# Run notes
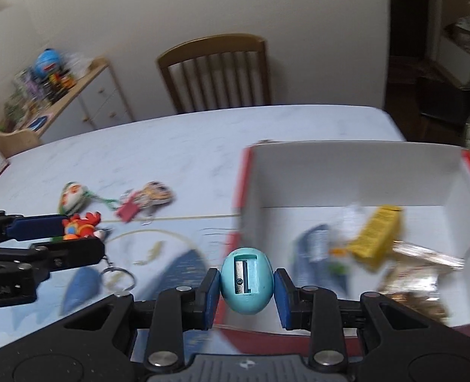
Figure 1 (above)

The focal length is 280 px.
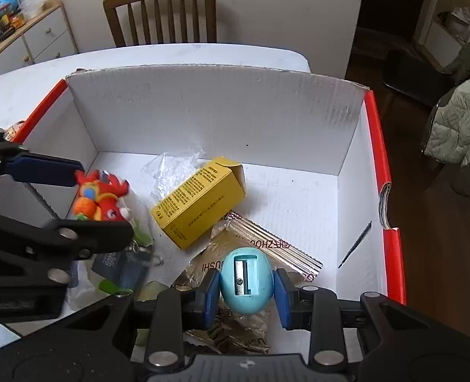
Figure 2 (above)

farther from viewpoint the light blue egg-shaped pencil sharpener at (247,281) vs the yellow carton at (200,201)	the yellow carton
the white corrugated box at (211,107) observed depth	24 cm
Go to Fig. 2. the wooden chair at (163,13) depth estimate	93 cm
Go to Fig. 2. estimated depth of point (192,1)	88 cm
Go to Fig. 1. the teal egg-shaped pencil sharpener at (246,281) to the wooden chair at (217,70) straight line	113 cm
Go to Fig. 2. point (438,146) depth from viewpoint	90 cm
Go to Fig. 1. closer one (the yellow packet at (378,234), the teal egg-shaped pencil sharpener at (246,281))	the teal egg-shaped pencil sharpener
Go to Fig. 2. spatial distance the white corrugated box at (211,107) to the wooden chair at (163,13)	97 cm
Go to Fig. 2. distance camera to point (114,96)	24 cm
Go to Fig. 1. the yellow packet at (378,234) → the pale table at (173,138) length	43 cm
